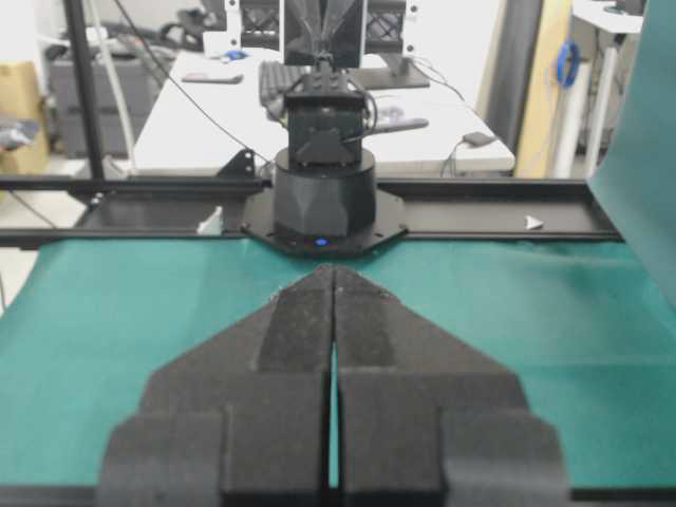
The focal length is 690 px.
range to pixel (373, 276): 75.4 cm
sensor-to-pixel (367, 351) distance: 10.4 cm
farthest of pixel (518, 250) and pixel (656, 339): pixel (518, 250)
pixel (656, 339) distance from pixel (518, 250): 20.0 cm
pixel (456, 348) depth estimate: 10.3 cm
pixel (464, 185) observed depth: 94.6 cm
